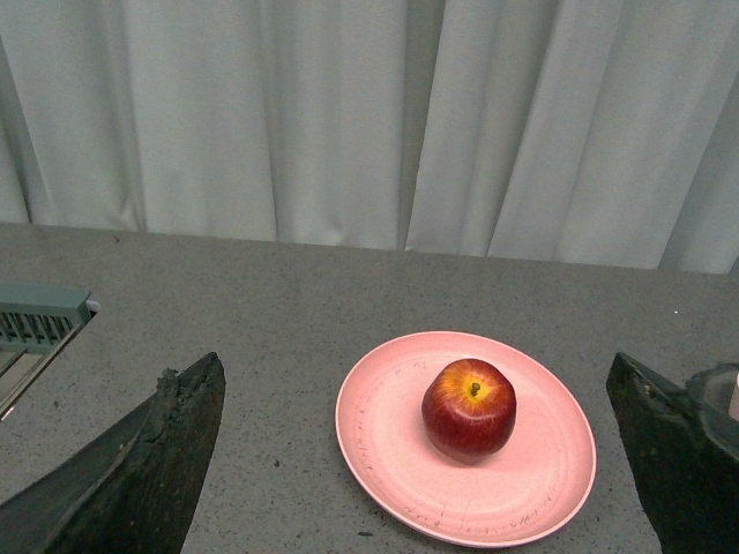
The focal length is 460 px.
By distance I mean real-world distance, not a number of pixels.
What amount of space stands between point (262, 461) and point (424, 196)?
1.411 feet

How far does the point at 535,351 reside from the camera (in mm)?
539

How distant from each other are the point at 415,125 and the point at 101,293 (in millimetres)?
475

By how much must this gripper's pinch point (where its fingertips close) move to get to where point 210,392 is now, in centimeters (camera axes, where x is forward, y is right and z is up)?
(-1.2, -4.1, -0.3)

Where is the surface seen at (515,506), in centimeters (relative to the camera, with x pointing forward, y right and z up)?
(36.8, 11.8, -17.8)

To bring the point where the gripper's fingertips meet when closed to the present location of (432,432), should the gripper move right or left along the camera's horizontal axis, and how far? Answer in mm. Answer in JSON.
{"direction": "right", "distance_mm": 42}

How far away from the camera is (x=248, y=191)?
2.285 feet

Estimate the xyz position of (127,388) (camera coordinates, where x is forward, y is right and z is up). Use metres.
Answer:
(0.462, -0.243, -0.105)

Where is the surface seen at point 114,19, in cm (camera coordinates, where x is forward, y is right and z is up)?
(58.0, -32.2, 33.7)

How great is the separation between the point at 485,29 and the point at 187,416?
59.7 cm

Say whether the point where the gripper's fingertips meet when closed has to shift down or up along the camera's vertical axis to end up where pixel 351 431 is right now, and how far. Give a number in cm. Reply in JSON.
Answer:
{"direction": "down", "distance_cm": 11.2}

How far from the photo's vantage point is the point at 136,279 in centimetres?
62.6

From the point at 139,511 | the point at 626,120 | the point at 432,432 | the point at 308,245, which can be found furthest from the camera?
the point at 308,245

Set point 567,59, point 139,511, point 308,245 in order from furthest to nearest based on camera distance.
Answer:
point 308,245
point 567,59
point 139,511

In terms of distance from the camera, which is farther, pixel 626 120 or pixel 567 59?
pixel 626 120

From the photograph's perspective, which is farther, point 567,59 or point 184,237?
point 184,237

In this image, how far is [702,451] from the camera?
0.074m

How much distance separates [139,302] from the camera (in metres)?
0.582

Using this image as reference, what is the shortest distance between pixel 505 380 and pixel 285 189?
1.477 feet

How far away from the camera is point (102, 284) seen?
613 mm

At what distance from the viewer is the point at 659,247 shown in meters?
0.699

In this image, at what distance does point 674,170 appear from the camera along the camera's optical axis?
629mm

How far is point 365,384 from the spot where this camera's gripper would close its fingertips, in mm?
361

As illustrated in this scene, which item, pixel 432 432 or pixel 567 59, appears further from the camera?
pixel 567 59

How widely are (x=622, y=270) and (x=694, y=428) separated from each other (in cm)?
72.4

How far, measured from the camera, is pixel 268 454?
403 millimetres

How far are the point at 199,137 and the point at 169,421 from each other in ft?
2.150
